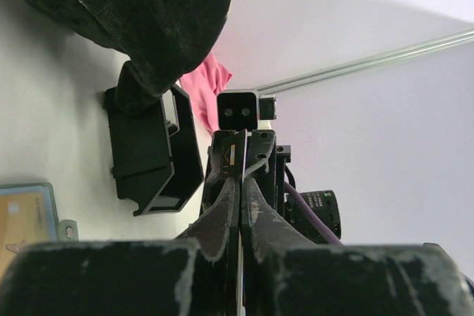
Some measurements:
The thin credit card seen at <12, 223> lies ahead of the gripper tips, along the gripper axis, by 1.8 cm.
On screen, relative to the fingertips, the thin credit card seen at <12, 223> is lower.
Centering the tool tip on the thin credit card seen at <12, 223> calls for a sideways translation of 16.8 cm left.
